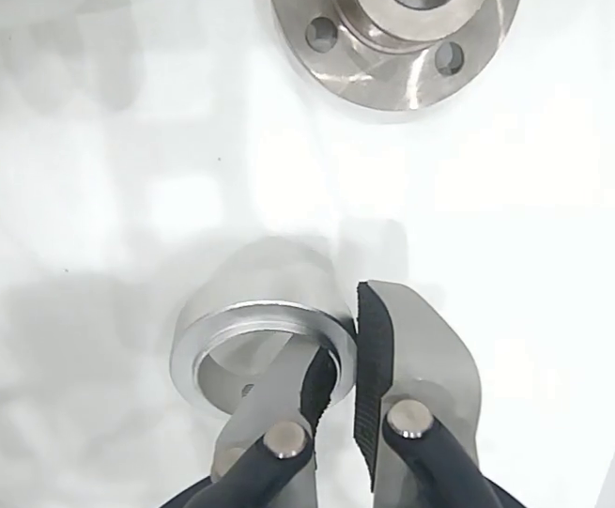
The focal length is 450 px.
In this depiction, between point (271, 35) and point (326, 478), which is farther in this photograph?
point (326, 478)

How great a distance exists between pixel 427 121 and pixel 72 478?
163 millimetres

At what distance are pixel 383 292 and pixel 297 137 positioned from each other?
4.6 centimetres

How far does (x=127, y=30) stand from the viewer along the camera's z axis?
11.2cm

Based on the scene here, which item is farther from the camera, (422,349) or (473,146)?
(473,146)

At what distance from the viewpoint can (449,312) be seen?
0.465 feet

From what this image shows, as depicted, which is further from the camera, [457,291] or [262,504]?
[457,291]

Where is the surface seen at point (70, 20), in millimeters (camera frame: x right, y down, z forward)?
(-53, -51, 110)

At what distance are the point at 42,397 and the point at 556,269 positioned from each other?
0.17 m

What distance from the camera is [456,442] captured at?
7.8 centimetres

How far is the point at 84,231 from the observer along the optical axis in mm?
129

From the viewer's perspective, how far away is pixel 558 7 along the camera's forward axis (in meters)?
0.11

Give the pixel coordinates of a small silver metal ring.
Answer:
(224,333)

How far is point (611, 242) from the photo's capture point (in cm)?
13.5

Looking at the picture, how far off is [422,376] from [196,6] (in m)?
0.10

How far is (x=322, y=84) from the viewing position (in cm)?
11.2

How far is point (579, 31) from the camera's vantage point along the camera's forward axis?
4.46 inches

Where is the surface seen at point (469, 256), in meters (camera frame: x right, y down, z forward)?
(0.049, 0.002, 0.135)
